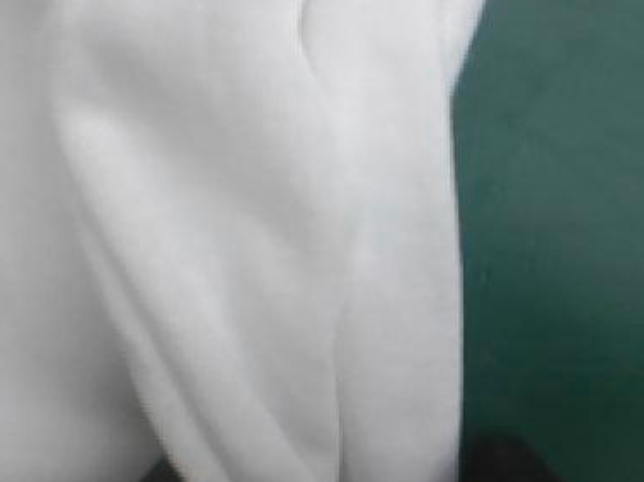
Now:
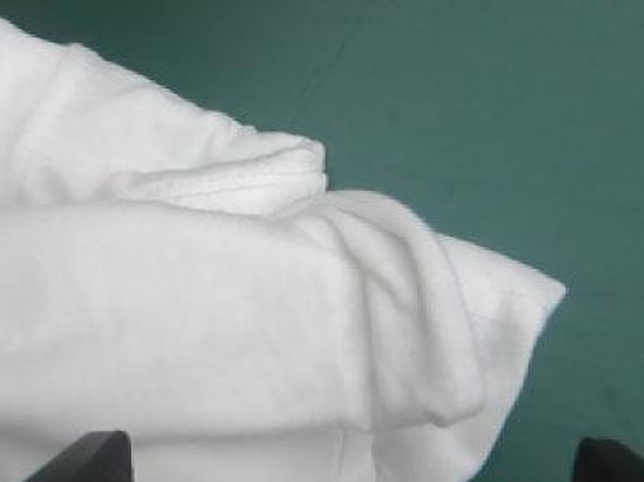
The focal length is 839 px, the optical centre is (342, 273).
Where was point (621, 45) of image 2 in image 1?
out of view
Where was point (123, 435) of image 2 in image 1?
on the gripper
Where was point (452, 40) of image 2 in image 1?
out of view
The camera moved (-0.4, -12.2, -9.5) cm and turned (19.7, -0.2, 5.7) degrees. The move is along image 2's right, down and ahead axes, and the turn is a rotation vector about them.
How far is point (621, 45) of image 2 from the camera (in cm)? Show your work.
In image 1: out of view, so can't triangulate
Depth by eye ~ 20.9 cm
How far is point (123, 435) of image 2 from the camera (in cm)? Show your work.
In image 1: it moves with the camera, so can't triangulate
Depth by eye ~ 11.7 cm
